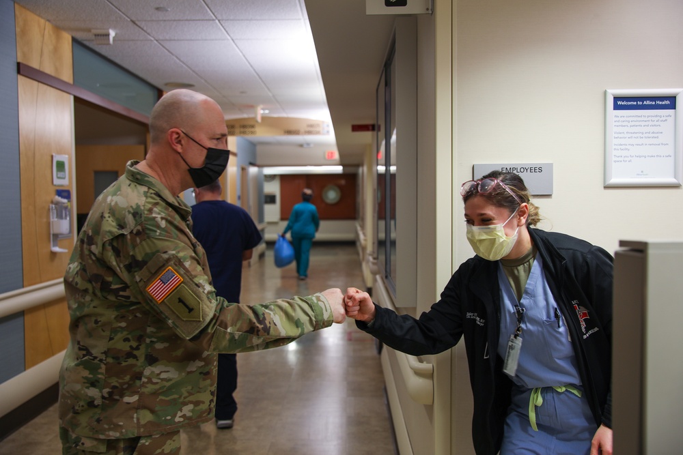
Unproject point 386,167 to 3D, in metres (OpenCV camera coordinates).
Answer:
(0.33, -0.44, 3.71)

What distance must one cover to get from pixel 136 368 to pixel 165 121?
2.53ft

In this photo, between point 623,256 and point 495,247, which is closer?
point 623,256

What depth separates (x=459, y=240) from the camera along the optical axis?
1.89m

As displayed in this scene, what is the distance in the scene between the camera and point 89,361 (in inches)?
59.6

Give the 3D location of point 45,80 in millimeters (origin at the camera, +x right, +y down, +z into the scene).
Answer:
(-2299, -1140, 3951)

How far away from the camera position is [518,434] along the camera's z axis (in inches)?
62.9

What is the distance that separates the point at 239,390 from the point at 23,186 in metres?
2.29

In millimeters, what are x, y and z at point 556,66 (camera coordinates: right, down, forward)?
(793, -593, 1872)

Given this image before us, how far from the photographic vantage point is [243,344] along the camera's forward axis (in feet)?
4.98

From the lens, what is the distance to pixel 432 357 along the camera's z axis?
2.02 metres

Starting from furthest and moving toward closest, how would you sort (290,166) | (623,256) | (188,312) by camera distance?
(290,166), (188,312), (623,256)

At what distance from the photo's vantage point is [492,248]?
1593mm

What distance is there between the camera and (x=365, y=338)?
5.91 metres

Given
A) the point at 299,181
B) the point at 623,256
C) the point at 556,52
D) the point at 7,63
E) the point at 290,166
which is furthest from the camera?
the point at 299,181

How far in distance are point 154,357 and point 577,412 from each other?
1.27 m

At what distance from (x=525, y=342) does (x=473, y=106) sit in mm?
859

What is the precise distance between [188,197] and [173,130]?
20.2 feet

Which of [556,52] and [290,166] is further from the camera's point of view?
[290,166]

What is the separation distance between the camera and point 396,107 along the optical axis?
242cm

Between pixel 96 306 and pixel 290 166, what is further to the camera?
pixel 290 166

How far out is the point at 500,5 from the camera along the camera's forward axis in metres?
1.85

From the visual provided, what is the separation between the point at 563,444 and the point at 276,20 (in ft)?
12.4
